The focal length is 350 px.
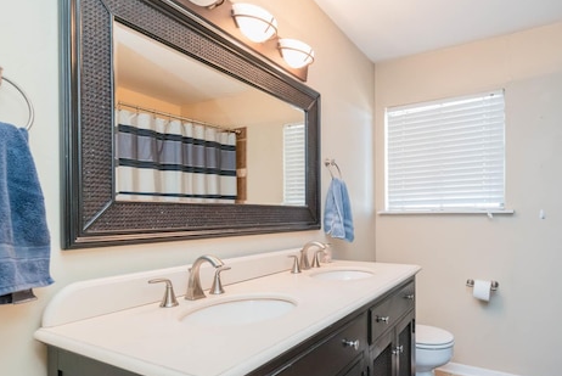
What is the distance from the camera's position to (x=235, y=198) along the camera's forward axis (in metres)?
1.47

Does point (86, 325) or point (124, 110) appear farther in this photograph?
point (124, 110)

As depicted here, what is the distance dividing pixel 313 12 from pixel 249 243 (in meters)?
1.37

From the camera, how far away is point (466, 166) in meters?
2.33

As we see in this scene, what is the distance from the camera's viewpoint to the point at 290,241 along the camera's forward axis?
1788 millimetres

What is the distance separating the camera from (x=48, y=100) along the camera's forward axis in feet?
3.15

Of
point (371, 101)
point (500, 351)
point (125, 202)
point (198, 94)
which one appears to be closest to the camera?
point (125, 202)

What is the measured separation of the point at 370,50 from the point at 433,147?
84cm

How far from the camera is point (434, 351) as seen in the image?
6.08ft

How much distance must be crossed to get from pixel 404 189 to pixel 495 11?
1.23 meters

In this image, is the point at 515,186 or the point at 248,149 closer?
the point at 248,149

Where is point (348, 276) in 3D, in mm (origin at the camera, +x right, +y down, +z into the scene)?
(352, 458, 1748)

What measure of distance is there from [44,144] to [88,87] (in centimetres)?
19

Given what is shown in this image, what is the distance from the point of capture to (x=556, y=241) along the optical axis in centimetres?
200

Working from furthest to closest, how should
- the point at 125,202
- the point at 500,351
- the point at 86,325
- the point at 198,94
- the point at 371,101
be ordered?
the point at 371,101
the point at 500,351
the point at 198,94
the point at 125,202
the point at 86,325

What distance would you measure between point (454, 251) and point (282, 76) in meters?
1.66

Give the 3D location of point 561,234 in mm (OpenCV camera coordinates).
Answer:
(1741, 285, 1988)

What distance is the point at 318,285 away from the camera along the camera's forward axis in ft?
4.31

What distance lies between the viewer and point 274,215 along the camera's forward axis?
5.42 ft

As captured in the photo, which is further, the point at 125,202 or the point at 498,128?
the point at 498,128

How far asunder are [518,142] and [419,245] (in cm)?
94

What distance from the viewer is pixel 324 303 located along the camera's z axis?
104 cm

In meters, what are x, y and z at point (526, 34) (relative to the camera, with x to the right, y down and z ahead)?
(1.59, -0.99, 2.20)
